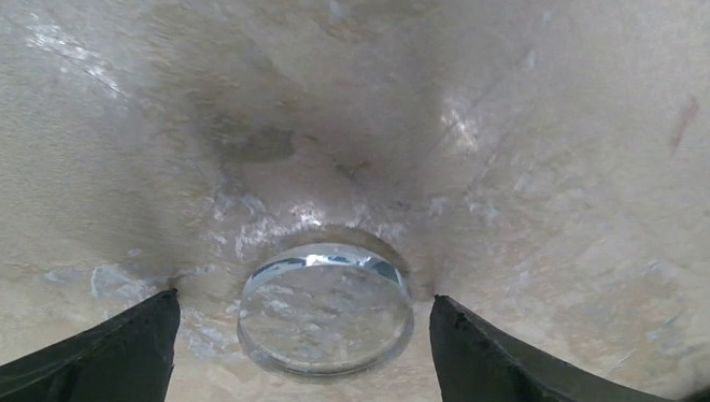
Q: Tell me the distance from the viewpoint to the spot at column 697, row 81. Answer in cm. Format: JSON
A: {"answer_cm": 12.1}
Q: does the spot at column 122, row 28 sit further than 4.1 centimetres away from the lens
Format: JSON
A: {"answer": true}
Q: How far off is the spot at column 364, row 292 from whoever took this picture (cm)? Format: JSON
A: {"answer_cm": 14.7}
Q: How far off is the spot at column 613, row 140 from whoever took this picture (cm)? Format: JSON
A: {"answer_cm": 12.8}
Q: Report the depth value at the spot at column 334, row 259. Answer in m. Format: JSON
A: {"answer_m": 0.140}
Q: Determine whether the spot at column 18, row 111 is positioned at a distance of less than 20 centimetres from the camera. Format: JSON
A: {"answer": true}
